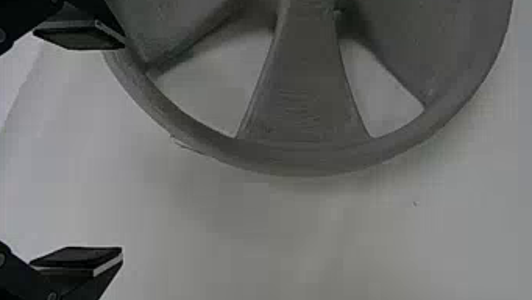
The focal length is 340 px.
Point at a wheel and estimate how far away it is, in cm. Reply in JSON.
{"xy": [431, 25], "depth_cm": 24.8}
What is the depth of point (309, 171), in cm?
21.1
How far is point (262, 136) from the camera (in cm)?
22.9
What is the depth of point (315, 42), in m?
0.233
